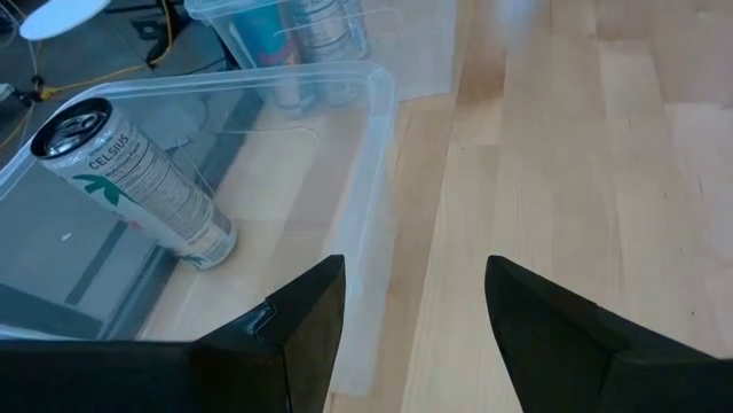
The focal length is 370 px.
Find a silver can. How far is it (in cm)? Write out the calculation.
Position in the image: (134, 184)
Edges: (119, 213), (161, 150)
Span in pixels = √((161 - 119)² + (213 - 150)²) = 76 px
Actual span ≈ 5.4 cm
Depth = focal length × actual span / span in pixels = 370 × 5.4 / 76 = 26.3 cm
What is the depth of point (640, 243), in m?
0.273
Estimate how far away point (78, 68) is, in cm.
267.3
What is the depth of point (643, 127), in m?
0.327
